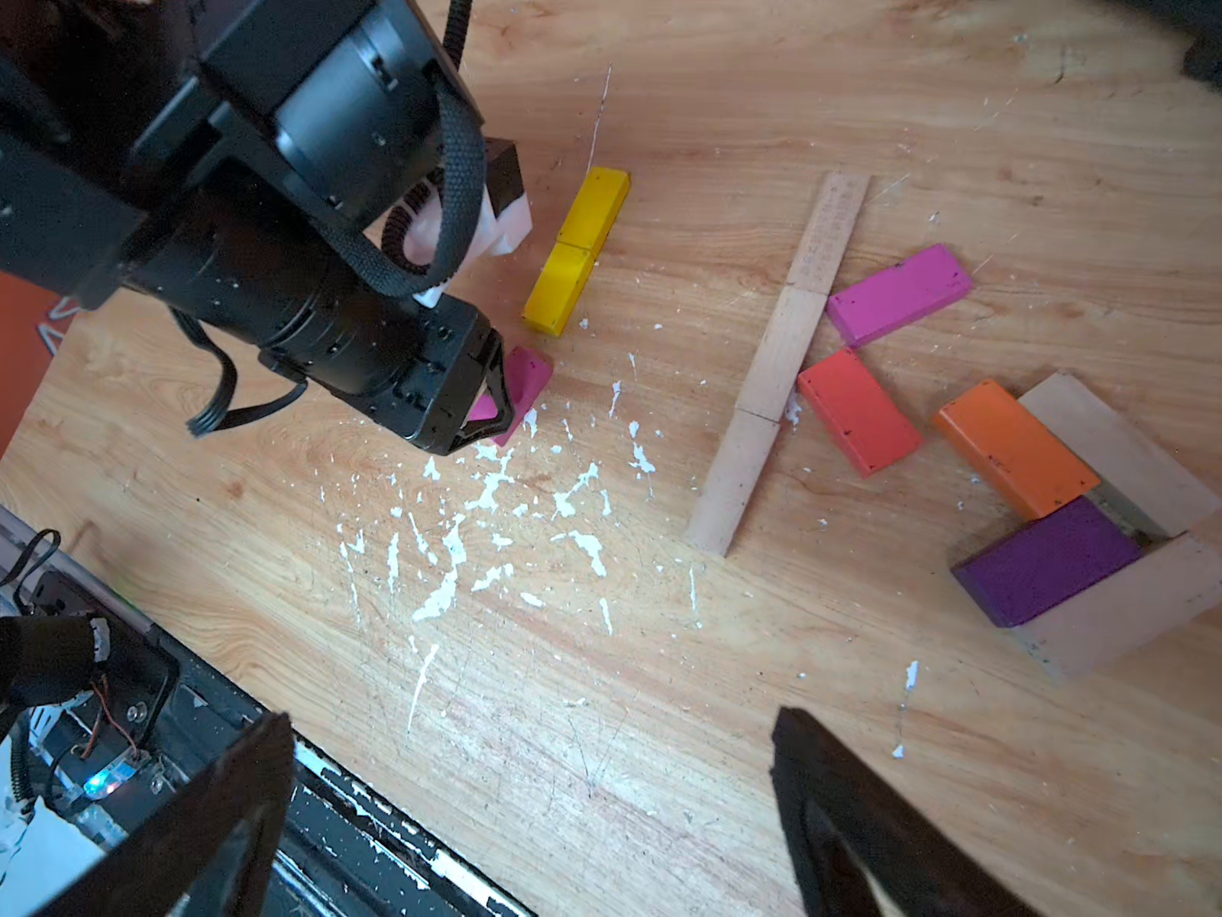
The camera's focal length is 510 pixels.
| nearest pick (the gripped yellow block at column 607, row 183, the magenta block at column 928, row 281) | magenta block |
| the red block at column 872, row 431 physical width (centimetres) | 3 |
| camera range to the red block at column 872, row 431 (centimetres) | 27 |
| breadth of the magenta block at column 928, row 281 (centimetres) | 3 |
